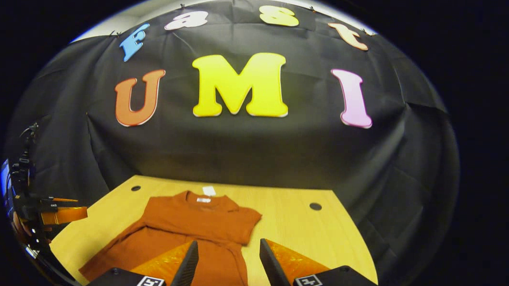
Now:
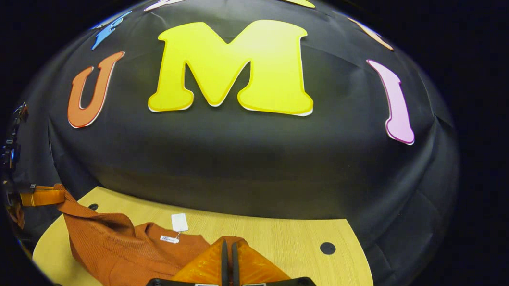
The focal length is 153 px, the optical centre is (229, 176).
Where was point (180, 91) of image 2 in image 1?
[213, 104]
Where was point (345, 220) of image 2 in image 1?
[331, 191]
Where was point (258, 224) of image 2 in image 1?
[264, 191]
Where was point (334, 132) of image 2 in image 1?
[304, 125]
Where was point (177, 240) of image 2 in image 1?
[209, 200]
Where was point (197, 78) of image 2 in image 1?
[223, 96]
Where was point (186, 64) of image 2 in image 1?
[215, 87]
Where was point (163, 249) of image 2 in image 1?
[200, 205]
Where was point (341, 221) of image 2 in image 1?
[328, 191]
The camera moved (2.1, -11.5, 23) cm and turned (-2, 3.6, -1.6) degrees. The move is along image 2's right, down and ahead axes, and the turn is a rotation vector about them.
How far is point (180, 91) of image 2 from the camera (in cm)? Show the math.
In image 1: (213, 104)
Lens distortion: too large to triangulate
Estimated depth ≈ 26.9 cm
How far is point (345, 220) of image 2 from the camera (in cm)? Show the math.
In image 1: (331, 191)
Lens distortion: too large to triangulate
Estimated depth ≈ 43.0 cm
